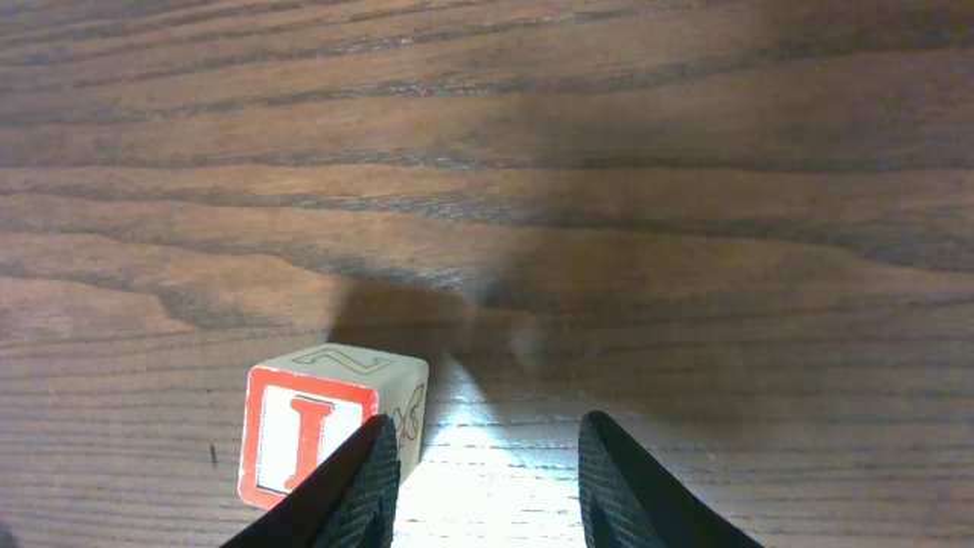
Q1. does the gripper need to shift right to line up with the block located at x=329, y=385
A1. no

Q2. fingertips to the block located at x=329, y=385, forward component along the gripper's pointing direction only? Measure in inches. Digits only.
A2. 0.3

